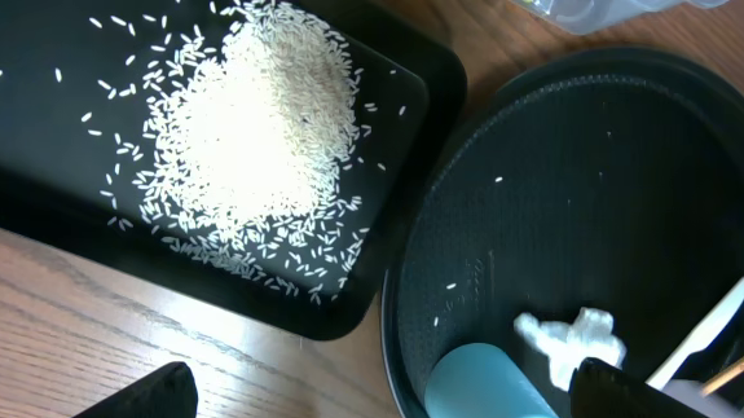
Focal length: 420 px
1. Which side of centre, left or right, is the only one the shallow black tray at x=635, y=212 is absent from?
Left.
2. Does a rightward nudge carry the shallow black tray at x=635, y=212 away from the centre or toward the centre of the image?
Away from the centre.
